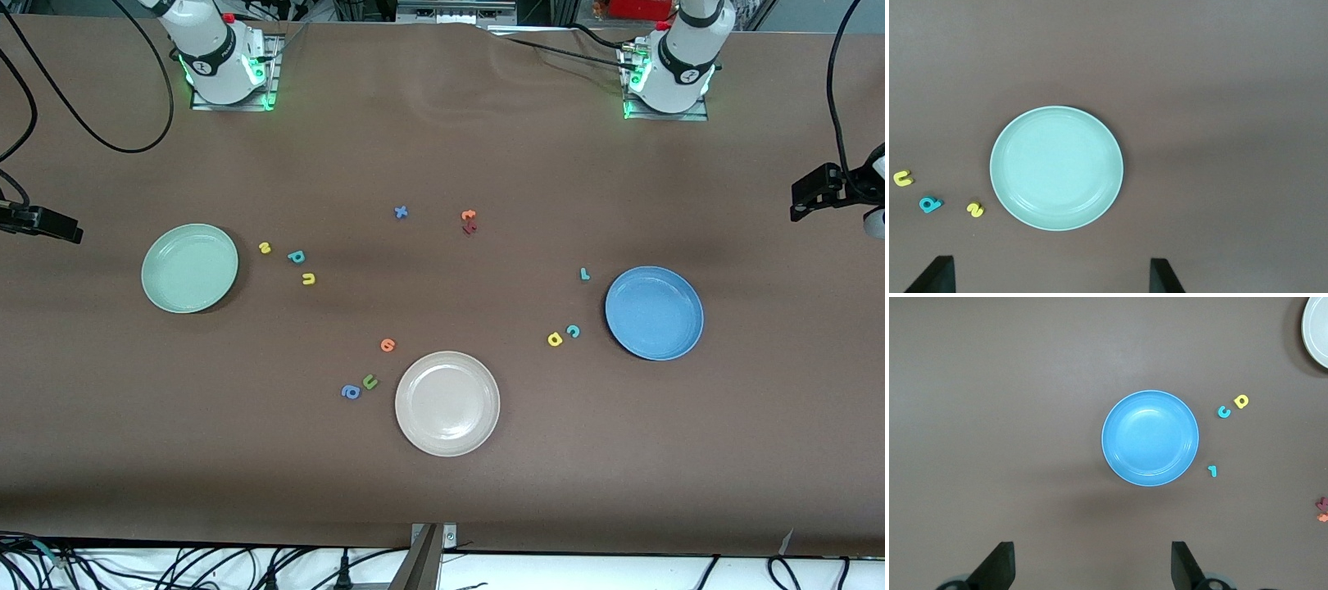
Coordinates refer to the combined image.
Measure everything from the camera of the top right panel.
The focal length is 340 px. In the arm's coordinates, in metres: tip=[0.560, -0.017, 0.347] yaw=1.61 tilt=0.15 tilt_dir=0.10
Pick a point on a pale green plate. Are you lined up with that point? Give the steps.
Pale green plate: pixel (1057, 169)
Spot straight below the gripper: (1065, 123)
Error right in the image: about -0.014 m
Error up in the image: about -0.073 m
Image right, in the arm's axes = (cos(yaw), sin(yaw)) = (cos(1.61), sin(1.61)) = (-0.039, 0.999)
Image up, in the arm's axes = (-sin(yaw), cos(yaw)) = (-0.999, -0.039)
Move = error right * image right + error up * image up = -0.014 * (-0.039, 0.999) + (-0.073) * (-0.999, -0.039) = (0.073, -0.011) m
New position = tip + move = (0.560, -0.017) + (0.073, -0.011) = (0.633, -0.028) m
Distance to move = sqrt(0.073^2 + (-0.011)^2) = 0.074 m
Lined up (within 0.02 m)? 0.074 >= 0.02, so no
